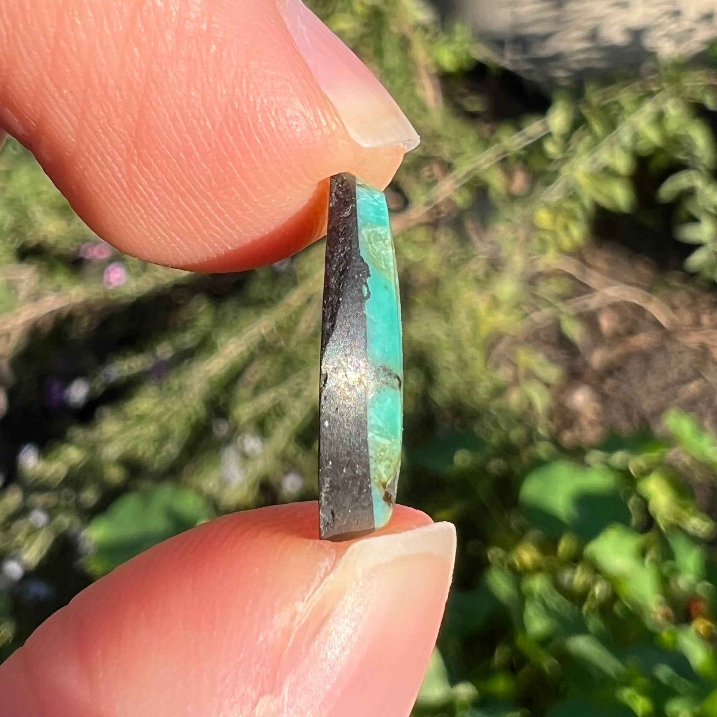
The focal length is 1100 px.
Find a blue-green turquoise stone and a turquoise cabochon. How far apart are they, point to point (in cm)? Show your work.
Blue-green turquoise stone: at (358, 363), depth ~ 4.9 cm
Turquoise cabochon: at (381, 348), depth ~ 5.0 cm
Difference across the image ~ 0.1 cm
Depth difference = 5.0 - 4.9 = 0.1 cm
Total distance = sqrt(difference across the image**2 + depth difference**2) = sqrt(0.1**2 + 0.1**2) = 0.1 cm
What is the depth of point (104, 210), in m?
0.07
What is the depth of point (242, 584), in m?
0.05
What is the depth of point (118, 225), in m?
0.07
